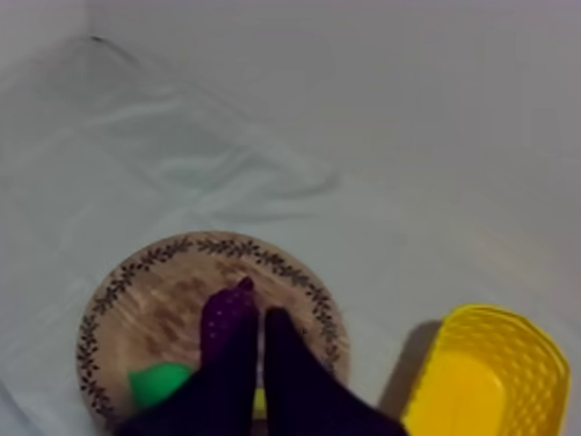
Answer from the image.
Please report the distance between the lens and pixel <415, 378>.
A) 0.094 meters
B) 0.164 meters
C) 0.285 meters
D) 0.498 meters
D
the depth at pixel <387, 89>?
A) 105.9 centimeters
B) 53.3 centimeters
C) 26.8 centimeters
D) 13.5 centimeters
B
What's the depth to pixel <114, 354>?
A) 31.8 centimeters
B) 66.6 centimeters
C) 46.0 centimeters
C
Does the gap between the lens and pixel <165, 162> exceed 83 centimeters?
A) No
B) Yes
A
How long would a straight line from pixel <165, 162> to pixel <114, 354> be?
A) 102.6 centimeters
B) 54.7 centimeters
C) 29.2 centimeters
C
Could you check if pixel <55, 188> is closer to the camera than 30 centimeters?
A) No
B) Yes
A
